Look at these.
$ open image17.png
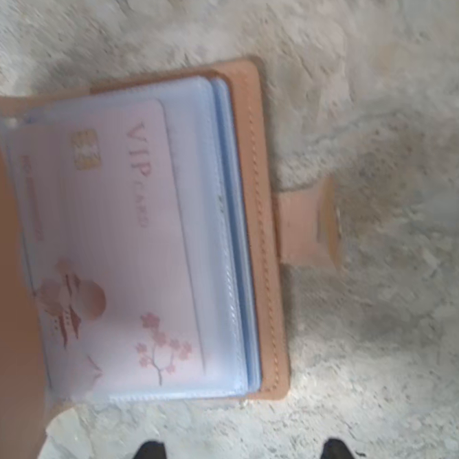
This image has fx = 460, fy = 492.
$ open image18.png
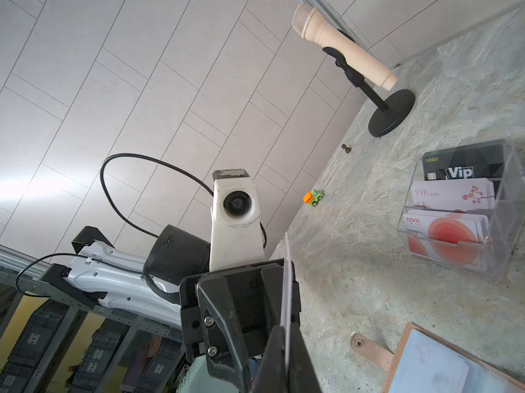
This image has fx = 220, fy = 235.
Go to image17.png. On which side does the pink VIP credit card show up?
left
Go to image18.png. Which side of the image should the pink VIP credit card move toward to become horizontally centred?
left
